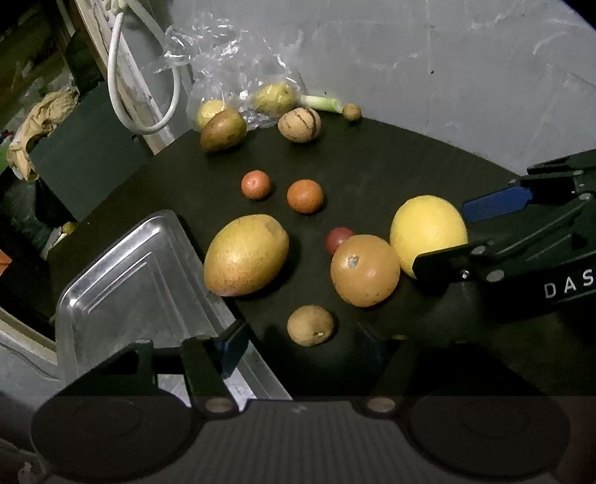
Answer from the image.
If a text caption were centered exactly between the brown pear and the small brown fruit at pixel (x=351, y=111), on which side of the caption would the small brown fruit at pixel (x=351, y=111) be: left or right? right
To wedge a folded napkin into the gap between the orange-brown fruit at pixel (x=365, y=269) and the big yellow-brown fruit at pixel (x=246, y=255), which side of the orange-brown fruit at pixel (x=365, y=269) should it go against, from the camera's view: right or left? left
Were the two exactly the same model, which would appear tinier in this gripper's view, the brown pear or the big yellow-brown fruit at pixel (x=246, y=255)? the brown pear
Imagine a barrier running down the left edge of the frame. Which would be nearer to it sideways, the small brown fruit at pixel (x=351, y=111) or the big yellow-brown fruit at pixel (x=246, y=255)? the big yellow-brown fruit
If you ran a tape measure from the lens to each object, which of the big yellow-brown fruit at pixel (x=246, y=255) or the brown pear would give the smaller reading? the big yellow-brown fruit
